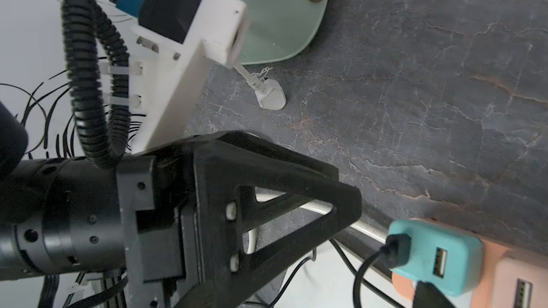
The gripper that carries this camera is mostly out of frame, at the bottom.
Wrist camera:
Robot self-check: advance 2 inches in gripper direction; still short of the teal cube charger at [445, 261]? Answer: Nope
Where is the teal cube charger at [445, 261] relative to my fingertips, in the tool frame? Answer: 2.4 inches to the right; 0.9 inches down; 1.3 inches forward
